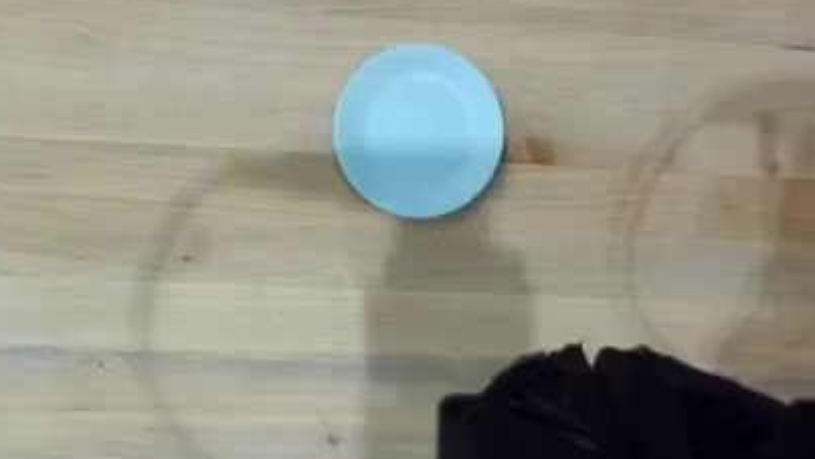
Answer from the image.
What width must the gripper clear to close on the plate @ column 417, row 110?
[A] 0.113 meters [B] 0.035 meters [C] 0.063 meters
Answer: [A]
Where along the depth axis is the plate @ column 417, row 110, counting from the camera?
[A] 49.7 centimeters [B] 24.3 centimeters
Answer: [A]
